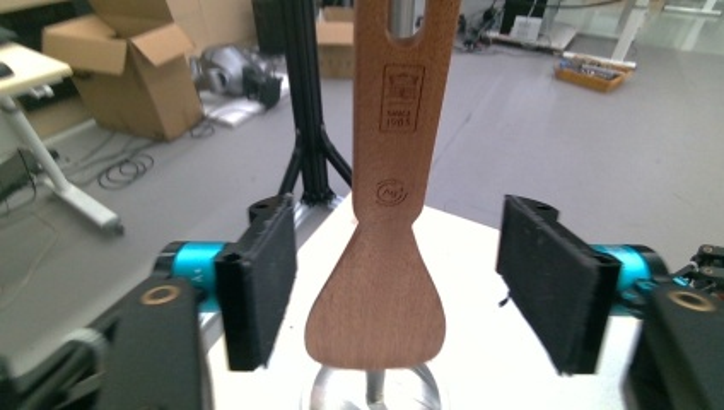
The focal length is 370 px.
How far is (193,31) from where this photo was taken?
252.7 centimetres

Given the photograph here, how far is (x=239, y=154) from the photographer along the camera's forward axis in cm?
187.8

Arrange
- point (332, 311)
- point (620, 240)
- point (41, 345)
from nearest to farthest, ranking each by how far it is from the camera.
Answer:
1. point (332, 311)
2. point (41, 345)
3. point (620, 240)

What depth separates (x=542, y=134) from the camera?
200.8 cm

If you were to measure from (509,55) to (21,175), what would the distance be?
126.44 inches

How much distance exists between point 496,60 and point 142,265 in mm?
2754

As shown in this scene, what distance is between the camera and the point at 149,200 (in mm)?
1608

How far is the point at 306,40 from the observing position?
3.845 ft

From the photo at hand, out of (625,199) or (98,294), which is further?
(625,199)

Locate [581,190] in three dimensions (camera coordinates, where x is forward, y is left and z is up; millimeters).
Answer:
(1638, -974, 64)

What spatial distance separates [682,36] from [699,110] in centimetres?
157.7

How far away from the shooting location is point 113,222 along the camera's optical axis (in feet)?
4.636

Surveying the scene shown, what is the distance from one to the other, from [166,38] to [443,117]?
4.888 feet

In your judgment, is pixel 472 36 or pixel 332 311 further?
pixel 472 36

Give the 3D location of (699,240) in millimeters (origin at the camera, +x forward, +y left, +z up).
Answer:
(1399, -1282, -134)

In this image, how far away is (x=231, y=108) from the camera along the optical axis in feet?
7.192

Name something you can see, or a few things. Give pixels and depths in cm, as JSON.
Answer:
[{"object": "wooden spatula", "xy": [381, 257], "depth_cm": 15.6}]

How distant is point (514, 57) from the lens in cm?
294.4
